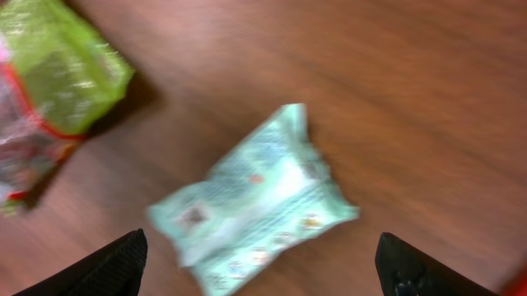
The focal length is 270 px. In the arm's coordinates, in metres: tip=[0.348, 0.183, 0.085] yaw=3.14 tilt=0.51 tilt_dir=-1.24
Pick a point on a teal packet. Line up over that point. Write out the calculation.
Teal packet: pixel (268, 201)
Spot straight below the gripper: (283, 208)
Gap right in the image: about -0.010 m
Gap up in the image: about 0.004 m
Image right, in the arm's axes = (cos(yaw), sin(yaw)) = (cos(3.14), sin(3.14)) = (-1.000, 0.002)
Image up, in the arm's axes = (-sin(yaw), cos(yaw)) = (-0.002, -1.000)
Move = gap right * image right + gap up * image up = -0.010 * (-1.000, 0.002) + 0.004 * (-0.002, -1.000) = (0.010, -0.004) m
New position = tip + move = (0.348, 0.183) + (0.010, -0.004) = (0.358, 0.179) m
Length of the move = sqrt(0.010^2 + (-0.004)^2) = 0.011 m
Lined up before the move (within 0.02 m)? 0.011 < 0.02, so yes
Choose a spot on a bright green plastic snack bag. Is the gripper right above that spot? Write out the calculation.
Bright green plastic snack bag: pixel (64, 74)
Spot straight below the gripper: (283, 208)
Gap right in the image: about -0.164 m
Gap up in the image: about 0.095 m
Image right, in the arm's axes = (cos(yaw), sin(yaw)) = (cos(3.14), sin(3.14)) = (-1.000, 0.002)
Image up, in the arm's axes = (-sin(yaw), cos(yaw)) = (-0.002, -1.000)
Move = gap right * image right + gap up * image up = -0.164 * (-1.000, 0.002) + 0.095 * (-0.002, -1.000) = (0.164, -0.095) m
New position = tip + move = (0.348, 0.183) + (0.164, -0.095) = (0.512, 0.088) m
Length of the move = sqrt(0.164^2 + (-0.095)^2) = 0.190 m
Lined up (within 0.02 m)? 0.190 >= 0.02, so no
